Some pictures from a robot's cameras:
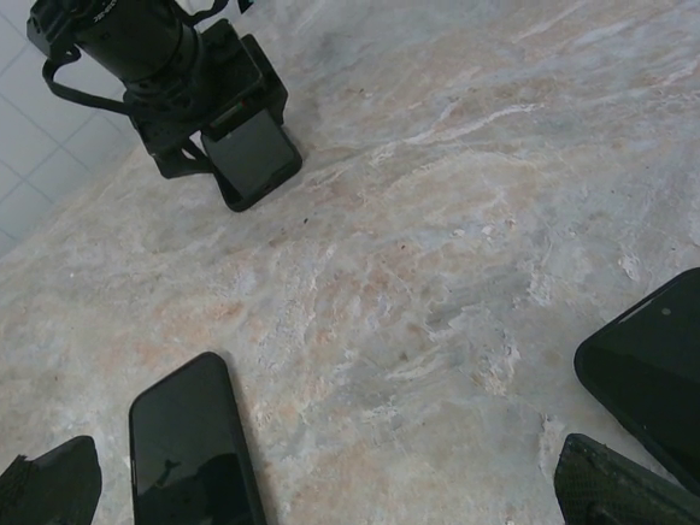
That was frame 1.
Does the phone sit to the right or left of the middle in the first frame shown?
left
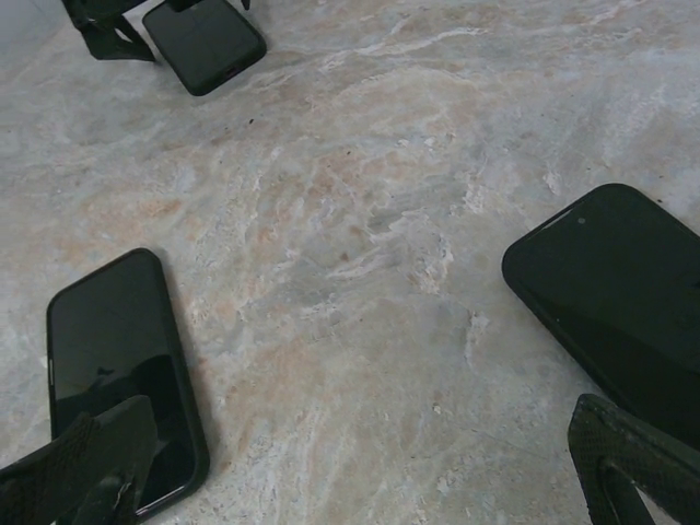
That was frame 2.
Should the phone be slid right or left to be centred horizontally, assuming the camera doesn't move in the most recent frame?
right
